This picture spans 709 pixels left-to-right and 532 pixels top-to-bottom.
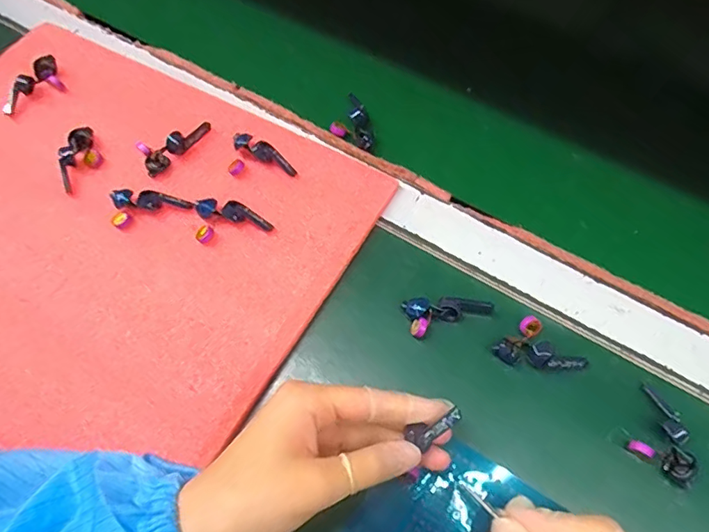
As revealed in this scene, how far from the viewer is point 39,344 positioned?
331 millimetres

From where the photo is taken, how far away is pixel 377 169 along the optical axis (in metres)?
0.365

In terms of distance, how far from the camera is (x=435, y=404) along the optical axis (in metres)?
0.264

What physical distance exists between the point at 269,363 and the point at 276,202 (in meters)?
0.111

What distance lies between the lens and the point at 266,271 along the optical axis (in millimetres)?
334

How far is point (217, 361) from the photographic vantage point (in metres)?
0.312

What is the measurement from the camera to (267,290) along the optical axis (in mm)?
328

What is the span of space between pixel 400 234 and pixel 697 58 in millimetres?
629

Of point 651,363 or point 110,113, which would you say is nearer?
point 651,363

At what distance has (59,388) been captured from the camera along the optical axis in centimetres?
31.7

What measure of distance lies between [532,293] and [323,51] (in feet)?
1.737

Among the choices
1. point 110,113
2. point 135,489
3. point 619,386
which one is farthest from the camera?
point 110,113

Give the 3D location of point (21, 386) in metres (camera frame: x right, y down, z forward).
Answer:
(-0.196, 0.071, 0.320)

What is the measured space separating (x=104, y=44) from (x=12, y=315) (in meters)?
0.239

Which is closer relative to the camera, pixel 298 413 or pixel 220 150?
pixel 298 413

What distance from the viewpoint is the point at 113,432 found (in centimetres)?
30.1

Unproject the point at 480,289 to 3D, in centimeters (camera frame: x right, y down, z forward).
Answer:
(8.0, 1.5, 32.1)

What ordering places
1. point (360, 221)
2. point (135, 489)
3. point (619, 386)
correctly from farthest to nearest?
point (360, 221) > point (619, 386) > point (135, 489)

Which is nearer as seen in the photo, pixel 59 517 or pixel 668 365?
pixel 59 517

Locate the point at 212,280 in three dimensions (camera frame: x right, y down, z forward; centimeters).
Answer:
(-9.0, 1.0, 33.5)

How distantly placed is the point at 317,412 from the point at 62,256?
0.220 metres

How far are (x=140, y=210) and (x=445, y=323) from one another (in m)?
0.216

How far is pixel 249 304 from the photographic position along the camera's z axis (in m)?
0.325
